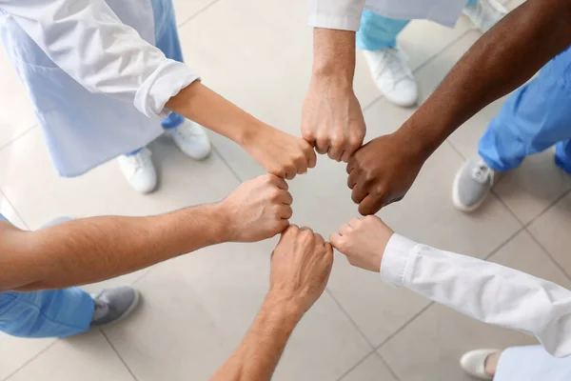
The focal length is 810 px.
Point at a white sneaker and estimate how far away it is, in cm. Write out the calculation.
Location: (393, 76)
Edge pixels: (375, 50), (413, 105)
Apparent span = √((413 - 375)² + (105 - 50)²) = 67 px
Real span ≈ 24.0 cm
Distance from the camera = focal length · real span / apparent span = 810 · 24.0 / 67 = 290.1 cm
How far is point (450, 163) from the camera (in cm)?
291.7
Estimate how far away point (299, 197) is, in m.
2.88
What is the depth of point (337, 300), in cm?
279.9
